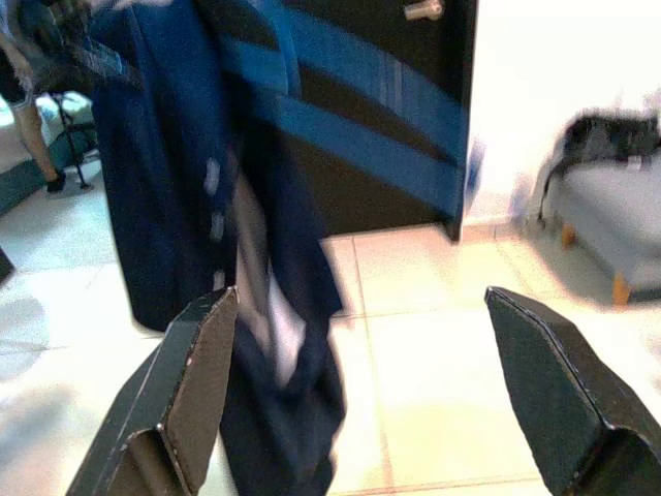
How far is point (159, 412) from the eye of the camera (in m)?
0.068

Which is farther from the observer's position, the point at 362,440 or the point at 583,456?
the point at 362,440

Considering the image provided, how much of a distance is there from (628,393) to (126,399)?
85 millimetres

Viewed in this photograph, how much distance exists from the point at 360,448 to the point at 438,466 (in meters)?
0.164

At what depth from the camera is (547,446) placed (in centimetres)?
8.2

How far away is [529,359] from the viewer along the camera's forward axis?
9.0 cm

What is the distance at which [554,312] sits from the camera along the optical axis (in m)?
0.090

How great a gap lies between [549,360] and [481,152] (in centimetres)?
135.7

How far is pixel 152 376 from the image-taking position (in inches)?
2.94

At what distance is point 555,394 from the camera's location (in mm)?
79

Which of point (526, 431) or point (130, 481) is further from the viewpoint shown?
point (526, 431)

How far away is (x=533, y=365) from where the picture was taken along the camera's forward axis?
0.088 meters

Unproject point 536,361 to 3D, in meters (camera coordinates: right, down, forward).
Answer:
(0.043, 0.025, 0.087)

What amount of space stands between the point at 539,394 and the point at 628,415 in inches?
0.82

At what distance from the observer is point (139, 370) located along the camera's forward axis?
77 mm

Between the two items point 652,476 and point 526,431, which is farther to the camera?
point 526,431

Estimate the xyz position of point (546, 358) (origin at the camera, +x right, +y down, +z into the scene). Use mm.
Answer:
(43, 23, 82)

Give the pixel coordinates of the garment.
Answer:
[300, 238]
